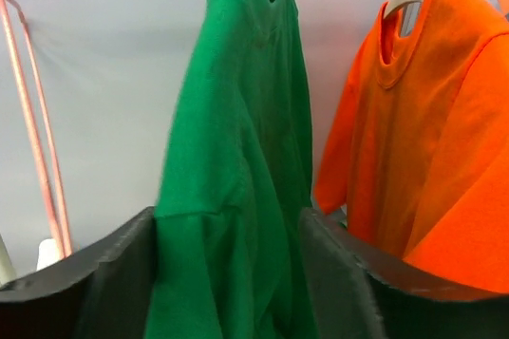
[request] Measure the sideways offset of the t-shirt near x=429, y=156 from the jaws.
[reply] right 4.3 in
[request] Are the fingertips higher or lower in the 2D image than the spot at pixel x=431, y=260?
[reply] higher
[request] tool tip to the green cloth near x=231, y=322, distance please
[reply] 1.6 in
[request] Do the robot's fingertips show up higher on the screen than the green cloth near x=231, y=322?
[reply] yes
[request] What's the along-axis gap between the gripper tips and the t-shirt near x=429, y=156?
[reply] 2.1 in
